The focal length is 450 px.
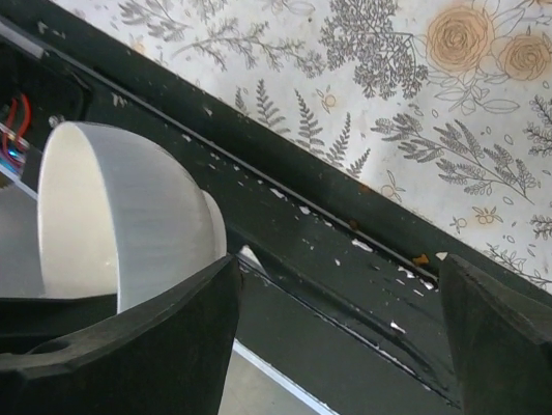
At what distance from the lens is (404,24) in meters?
0.276

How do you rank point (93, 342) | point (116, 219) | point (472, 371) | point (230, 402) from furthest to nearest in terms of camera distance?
point (230, 402) → point (116, 219) → point (472, 371) → point (93, 342)

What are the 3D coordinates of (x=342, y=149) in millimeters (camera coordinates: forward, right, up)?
(303, 46, 39)

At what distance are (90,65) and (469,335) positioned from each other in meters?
0.403

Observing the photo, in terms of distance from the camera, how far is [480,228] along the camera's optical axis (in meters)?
0.263

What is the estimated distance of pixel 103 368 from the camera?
7.0 cm

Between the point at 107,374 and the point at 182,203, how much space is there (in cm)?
13.2

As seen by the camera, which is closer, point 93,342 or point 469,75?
point 93,342

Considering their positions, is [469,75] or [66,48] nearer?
[469,75]

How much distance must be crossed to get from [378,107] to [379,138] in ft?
0.067

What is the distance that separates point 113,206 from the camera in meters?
0.178

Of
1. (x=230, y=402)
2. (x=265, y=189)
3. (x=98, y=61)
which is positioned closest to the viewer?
(x=265, y=189)

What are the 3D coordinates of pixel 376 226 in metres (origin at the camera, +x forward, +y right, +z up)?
(0.299, 0.069, -0.013)

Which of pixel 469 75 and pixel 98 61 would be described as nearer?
pixel 469 75

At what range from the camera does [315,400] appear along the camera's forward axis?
1.068 ft

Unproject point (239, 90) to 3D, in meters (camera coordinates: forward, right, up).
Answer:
(0.338, -0.025, 0.086)

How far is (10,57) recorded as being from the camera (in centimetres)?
42.4

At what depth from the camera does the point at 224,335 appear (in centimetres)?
13.2

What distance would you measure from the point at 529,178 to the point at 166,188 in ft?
0.664

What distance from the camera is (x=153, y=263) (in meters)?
0.181

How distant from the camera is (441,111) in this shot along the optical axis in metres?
0.269

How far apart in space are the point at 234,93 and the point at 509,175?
202mm

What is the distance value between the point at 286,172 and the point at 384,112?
84 mm
